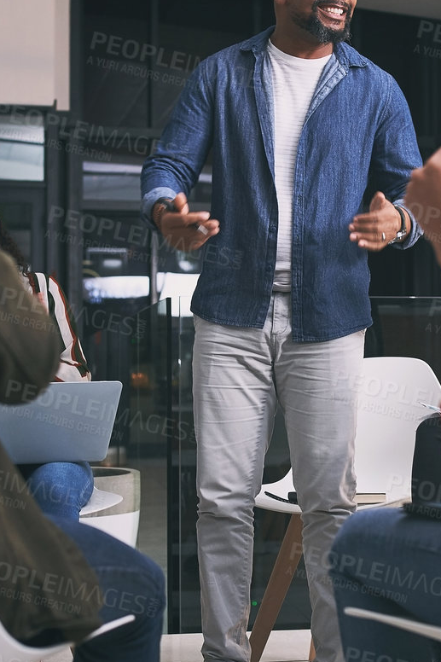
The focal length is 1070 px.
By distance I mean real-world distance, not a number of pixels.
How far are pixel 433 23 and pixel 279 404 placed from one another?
7.18 metres

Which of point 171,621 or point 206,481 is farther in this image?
point 171,621

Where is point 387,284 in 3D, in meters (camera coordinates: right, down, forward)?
(1.44, -0.40, 9.12)

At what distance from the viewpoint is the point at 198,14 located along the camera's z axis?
852 centimetres

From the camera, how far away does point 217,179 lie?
95.7 inches

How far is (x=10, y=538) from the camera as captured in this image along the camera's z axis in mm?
1073

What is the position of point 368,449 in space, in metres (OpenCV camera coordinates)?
(0.38, 0.30, 2.69)

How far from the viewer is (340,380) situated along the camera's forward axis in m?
2.33

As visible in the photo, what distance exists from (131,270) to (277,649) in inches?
212

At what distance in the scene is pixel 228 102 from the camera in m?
2.45

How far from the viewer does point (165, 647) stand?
2865mm

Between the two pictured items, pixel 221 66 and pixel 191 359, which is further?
pixel 191 359

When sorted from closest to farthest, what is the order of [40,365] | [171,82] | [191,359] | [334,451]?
[40,365] → [334,451] → [191,359] → [171,82]

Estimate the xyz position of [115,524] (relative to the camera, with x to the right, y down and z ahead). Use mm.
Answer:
(-218, 403, 2248)

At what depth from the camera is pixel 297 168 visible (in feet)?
7.77

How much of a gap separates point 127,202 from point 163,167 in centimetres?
577

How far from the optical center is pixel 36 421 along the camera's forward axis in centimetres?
206

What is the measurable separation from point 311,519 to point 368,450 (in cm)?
39

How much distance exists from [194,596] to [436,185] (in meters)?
2.17

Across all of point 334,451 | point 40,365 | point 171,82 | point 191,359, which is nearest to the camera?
point 40,365

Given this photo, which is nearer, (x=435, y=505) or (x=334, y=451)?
(x=435, y=505)

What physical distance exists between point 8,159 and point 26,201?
31cm

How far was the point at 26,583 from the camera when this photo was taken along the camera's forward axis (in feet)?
3.52
